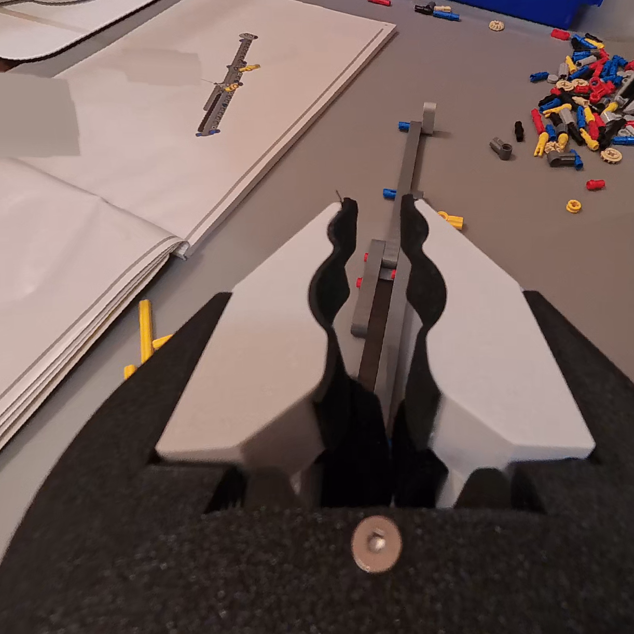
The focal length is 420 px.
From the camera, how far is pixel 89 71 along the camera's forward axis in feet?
1.049

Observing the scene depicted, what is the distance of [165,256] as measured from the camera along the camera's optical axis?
221mm

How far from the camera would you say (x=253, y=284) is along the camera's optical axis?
0.332 ft

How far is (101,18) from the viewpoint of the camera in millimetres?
359

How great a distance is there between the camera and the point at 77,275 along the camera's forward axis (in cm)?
22.4

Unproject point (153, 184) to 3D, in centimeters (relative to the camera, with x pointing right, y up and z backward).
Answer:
(-9.4, 8.1, -25.6)

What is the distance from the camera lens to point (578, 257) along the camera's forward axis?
0.669ft

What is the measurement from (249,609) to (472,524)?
27 mm

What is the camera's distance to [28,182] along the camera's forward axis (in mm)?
255

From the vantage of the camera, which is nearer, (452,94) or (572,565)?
(572,565)

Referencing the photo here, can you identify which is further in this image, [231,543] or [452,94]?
[452,94]

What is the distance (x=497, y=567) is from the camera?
0.164 ft

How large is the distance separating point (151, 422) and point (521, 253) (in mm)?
198

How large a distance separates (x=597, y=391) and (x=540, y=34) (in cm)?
37.7

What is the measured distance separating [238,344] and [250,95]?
0.264 m

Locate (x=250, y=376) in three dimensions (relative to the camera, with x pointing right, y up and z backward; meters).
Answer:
(-0.011, -0.010, -0.081)
